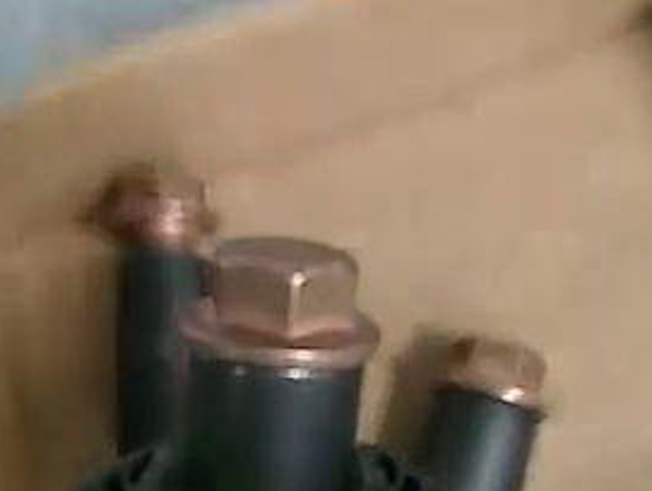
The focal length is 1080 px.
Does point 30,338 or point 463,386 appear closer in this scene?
point 463,386

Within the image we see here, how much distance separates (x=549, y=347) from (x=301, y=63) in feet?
0.213

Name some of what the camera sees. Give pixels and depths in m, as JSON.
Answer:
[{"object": "wall", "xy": [58, 119], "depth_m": 0.172}]

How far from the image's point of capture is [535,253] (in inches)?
7.71

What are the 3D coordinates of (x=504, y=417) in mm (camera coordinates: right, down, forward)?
(28, 27, 170)

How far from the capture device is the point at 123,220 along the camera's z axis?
19.0 centimetres

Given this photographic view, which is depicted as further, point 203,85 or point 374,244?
point 374,244

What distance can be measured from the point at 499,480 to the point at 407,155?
6.6cm

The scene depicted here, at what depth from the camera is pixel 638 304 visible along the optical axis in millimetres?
191

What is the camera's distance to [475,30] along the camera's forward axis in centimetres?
18.9

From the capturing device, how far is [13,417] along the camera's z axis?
184 mm

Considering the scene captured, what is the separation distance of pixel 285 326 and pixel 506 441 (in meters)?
0.074

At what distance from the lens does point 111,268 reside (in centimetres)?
20.1

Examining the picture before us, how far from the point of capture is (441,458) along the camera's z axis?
171mm

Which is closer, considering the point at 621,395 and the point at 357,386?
the point at 357,386

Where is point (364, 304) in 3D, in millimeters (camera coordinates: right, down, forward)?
(7, 11, 195)

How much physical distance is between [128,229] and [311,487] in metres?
0.091

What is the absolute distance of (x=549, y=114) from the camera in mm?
206
